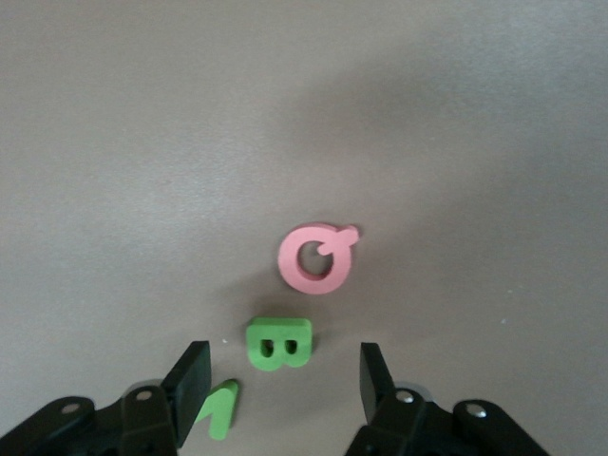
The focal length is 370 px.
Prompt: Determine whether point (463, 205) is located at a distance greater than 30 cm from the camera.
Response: no

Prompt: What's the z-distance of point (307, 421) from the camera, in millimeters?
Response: Point (307, 421) is at a depth of 195 mm.

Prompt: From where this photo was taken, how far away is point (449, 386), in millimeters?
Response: The depth of point (449, 386) is 184 mm.

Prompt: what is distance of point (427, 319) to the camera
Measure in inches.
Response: In this image, the depth of point (427, 319) is roughly 7 in.

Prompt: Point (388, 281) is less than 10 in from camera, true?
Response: yes

